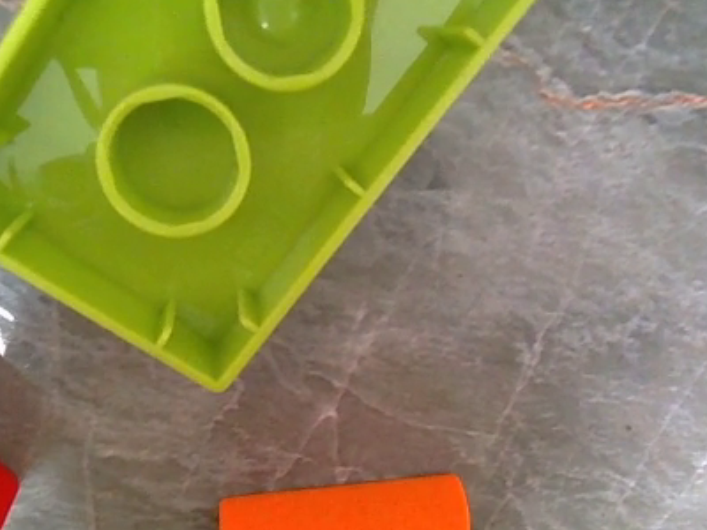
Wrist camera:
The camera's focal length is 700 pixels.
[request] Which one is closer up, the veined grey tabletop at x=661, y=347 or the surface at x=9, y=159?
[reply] The surface at x=9, y=159.
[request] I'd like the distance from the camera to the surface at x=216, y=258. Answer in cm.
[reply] About 6.8 cm.
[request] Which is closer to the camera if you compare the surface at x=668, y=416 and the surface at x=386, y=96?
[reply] The surface at x=386, y=96.
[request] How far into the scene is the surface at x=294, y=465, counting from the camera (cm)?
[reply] About 8.7 cm.
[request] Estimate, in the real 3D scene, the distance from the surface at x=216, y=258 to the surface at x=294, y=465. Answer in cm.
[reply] About 3.3 cm.
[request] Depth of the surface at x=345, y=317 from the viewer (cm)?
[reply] About 8.2 cm.
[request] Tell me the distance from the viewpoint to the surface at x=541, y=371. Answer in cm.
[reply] About 8.9 cm.
